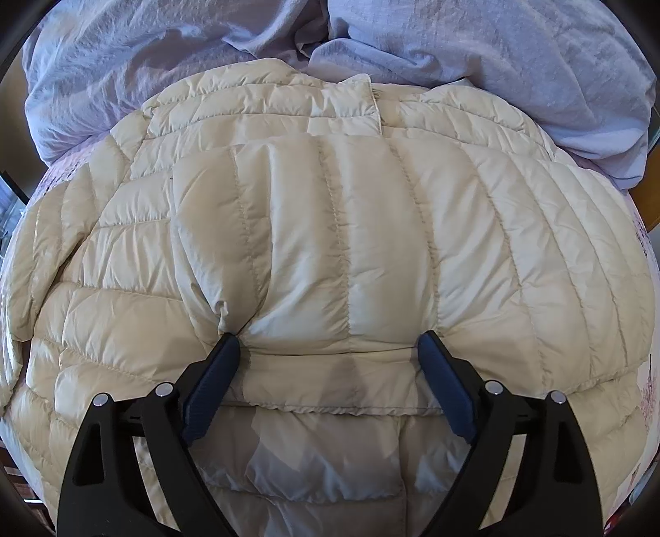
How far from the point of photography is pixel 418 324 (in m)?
0.11

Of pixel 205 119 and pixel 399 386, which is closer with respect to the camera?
pixel 399 386

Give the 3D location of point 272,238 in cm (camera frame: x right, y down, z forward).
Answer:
(-2.4, -1.3, 10.6)

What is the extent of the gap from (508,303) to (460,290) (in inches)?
1.23

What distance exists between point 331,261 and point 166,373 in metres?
0.10

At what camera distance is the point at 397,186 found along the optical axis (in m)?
0.12

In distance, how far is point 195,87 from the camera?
176mm

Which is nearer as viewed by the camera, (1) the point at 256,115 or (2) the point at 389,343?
(2) the point at 389,343

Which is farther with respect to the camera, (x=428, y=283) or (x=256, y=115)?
(x=256, y=115)

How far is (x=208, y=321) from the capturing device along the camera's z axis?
0.10 meters

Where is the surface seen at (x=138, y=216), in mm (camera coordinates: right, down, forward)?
(-124, -34, 129)

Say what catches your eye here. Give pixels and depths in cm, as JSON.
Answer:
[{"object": "jacket", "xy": [330, 231], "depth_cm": 10.6}]

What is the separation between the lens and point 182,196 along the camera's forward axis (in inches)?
3.94

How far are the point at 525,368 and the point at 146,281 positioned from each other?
20.4 cm

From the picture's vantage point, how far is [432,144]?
137 mm

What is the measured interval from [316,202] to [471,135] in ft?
0.54

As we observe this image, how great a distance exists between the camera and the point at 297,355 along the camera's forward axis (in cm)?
10.9

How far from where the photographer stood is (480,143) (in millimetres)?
168
